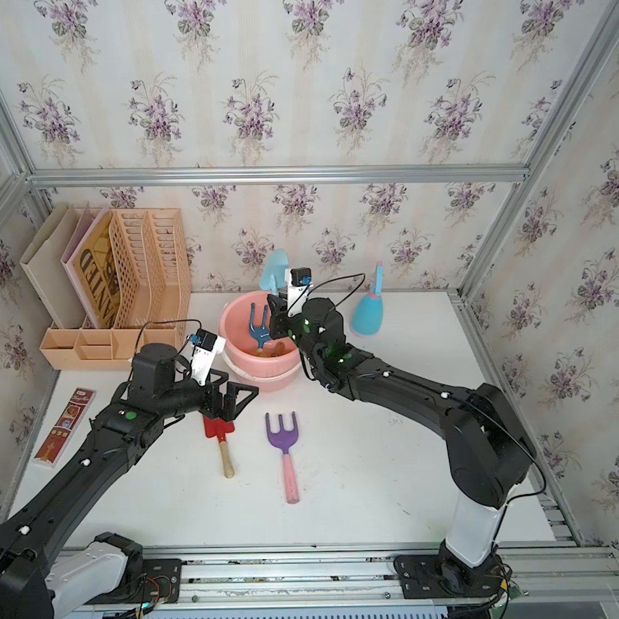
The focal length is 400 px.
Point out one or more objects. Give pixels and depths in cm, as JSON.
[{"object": "purple fork pink handle", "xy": [282, 439], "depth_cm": 91.5}, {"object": "yellow vintage magazine", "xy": [95, 269], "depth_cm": 97.0}, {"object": "beige folder", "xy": [42, 262], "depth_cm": 86.9}, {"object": "aluminium frame", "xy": [499, 364], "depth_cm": 112.7}]
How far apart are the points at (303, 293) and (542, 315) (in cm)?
67.3
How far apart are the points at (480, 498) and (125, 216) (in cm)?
99.7
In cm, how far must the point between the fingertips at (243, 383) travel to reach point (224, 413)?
9.9
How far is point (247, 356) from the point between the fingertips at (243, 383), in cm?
9.9
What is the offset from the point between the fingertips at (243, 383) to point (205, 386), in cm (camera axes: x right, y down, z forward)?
-6.1, -0.6, -8.4
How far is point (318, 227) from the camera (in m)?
1.119
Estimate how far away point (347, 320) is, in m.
1.152
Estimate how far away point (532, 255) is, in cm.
100.9
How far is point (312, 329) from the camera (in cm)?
67.0
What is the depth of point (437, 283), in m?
1.266
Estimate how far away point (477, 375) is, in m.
1.059
